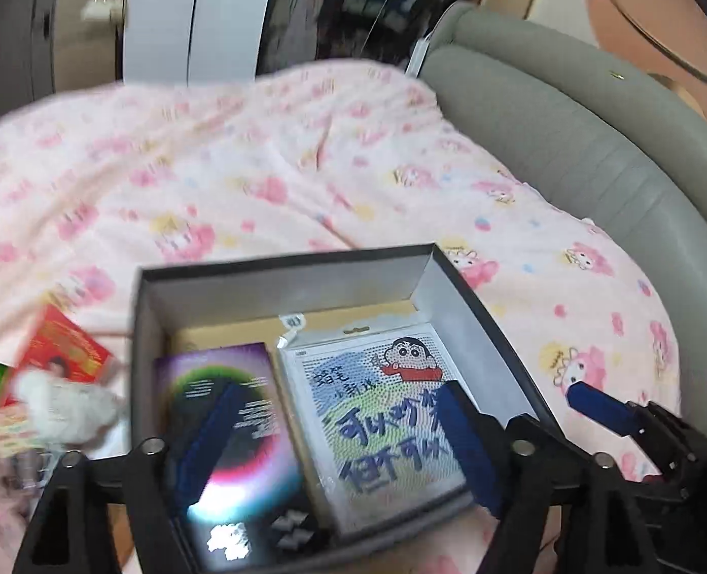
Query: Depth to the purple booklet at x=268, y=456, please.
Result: 202 mm
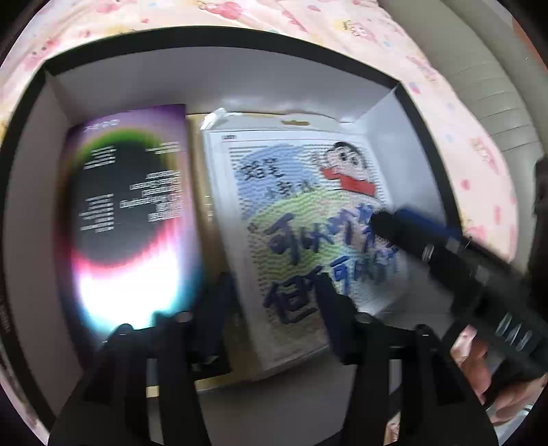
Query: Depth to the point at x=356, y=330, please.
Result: 72 mm
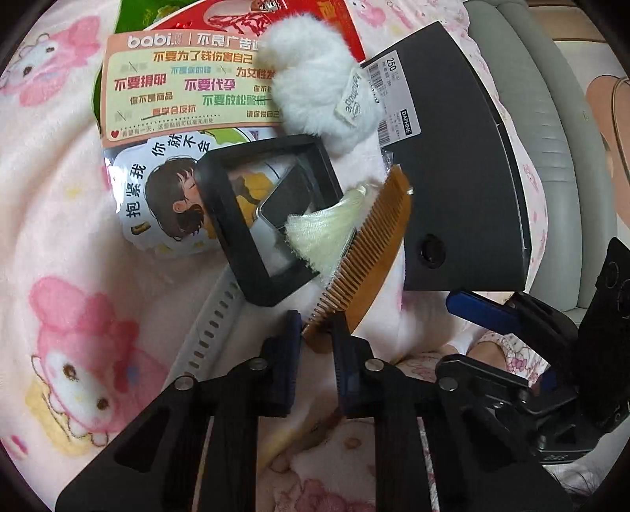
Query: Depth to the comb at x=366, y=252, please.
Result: 134 mm
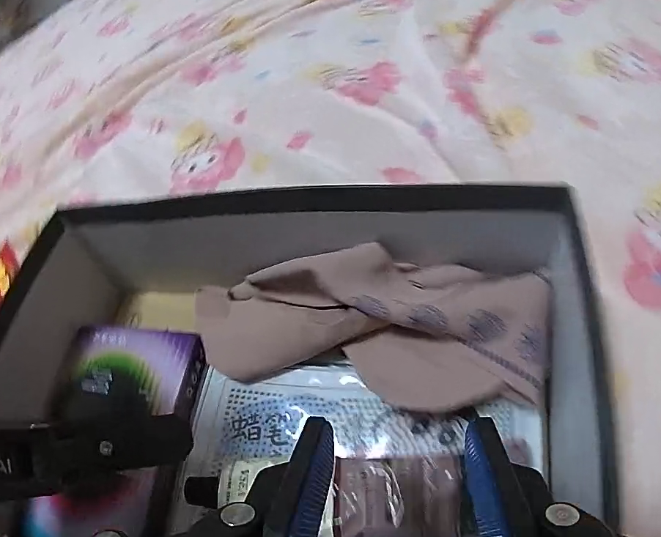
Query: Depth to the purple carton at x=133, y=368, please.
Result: 239 mm
